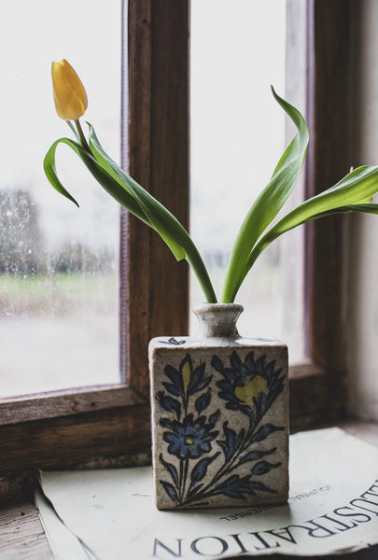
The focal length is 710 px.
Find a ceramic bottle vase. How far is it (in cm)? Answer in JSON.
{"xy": [218, 415], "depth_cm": 59.0}
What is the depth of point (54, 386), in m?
0.69
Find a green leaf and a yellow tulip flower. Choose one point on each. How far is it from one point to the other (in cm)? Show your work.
Green leaf: pixel (267, 202), depth ≈ 61.0 cm
Yellow tulip flower: pixel (68, 91), depth ≈ 57.5 cm
Gap across the image ≈ 18.5 cm
Depth gap = 61.0 - 57.5 = 3.5 cm
Distance = √(gap across the image² + depth gap²) = √(18.5² + 3.5²) = 18.8 cm
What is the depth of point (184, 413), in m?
0.59
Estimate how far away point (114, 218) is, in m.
0.72
